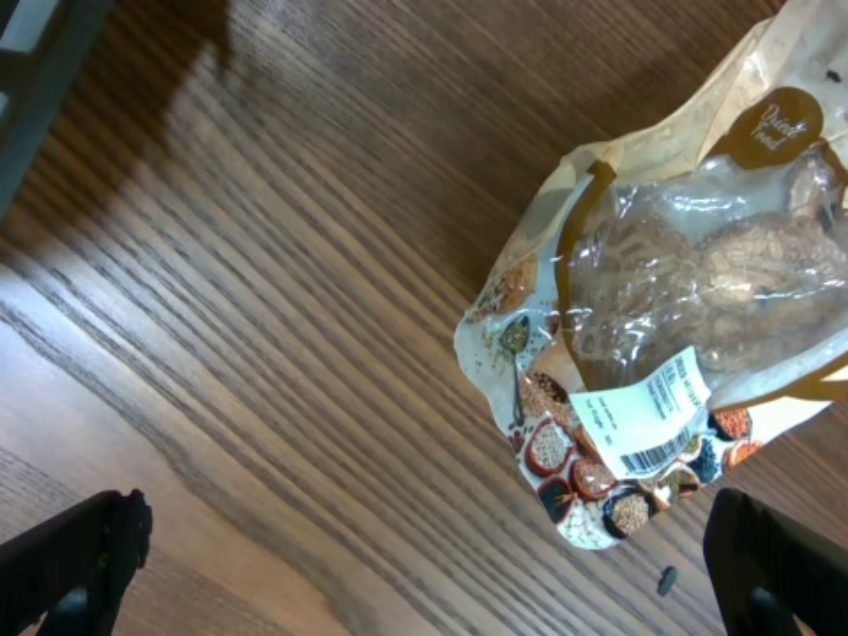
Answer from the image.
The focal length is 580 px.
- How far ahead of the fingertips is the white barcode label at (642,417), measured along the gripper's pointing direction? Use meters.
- 0.073 m
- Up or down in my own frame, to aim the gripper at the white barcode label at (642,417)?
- down
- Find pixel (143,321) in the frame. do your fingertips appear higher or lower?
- lower
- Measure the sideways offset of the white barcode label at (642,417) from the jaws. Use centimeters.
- 6.7 cm right
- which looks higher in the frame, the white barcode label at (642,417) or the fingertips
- the white barcode label at (642,417)
